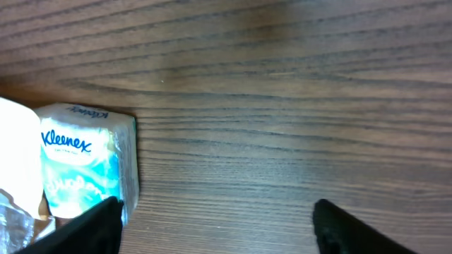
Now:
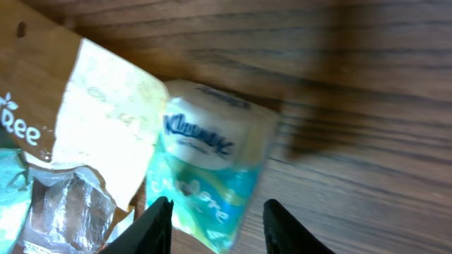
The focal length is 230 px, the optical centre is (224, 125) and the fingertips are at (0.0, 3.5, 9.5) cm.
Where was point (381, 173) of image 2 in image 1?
[210, 145]
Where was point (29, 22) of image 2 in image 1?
out of view
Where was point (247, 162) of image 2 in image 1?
[106, 154]
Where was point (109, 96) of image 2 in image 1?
out of view
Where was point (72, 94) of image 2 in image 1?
out of view
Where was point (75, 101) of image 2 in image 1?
out of view
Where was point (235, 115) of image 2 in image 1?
[93, 123]
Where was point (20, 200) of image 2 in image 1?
out of view
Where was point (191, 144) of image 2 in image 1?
[64, 149]
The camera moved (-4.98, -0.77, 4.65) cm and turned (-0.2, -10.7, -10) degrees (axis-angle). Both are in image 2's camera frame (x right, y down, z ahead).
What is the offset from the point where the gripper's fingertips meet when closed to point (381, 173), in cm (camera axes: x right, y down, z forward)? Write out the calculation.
In image 1: (210, 145)
Lens distortion: small
With the camera's turn undone = (210, 145) rotated by (0.2, 10.7, 10) degrees = (250, 145)
Disparity in x = 250 − 381 = -131 px
Pixels from centre = 250 − 224 = 26 px
Depth = (focal length × move right − pixels from centre × move ahead) ÷ disparity = (230 × (-4.98) − 26 × 4.65) ÷ (-131) = (-1145.4 − 120.9) ÷ (-131) = -1266.3 ÷ (-131) = 9.7 cm
Right of the camera = (x − centre x) × depth ÷ focal length = (381 − 224) × 9.7 ÷ 230 = 6.6 cm
Down from the camera = (y − centre y) × depth ÷ focal length = (173 − 125) × 9.7 ÷ 230 = 2.0 cm
From the fingertips = (right, down, depth) − fingertips = (6.6, 2.0, 9.7) − (0.0, 3.5, 9.5) = (6.6, -1.5, 0.2) cm
Would the fingertips close on that exact spot? no
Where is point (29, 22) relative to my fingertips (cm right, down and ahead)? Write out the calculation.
In image 1: out of view, so can't triangulate
Estimated depth ≈ 10.2 cm
Right of the camera ≈ -8.8 cm
Down from the camera ≈ -4.7 cm
From the fingertips = (right, down, depth) − fingertips = (-8.8, -4.7, 10.2) − (0.0, 3.5, 9.5) = (-8.8, -8.2, 0.7) cm
Would the fingertips close on that exact spot? no
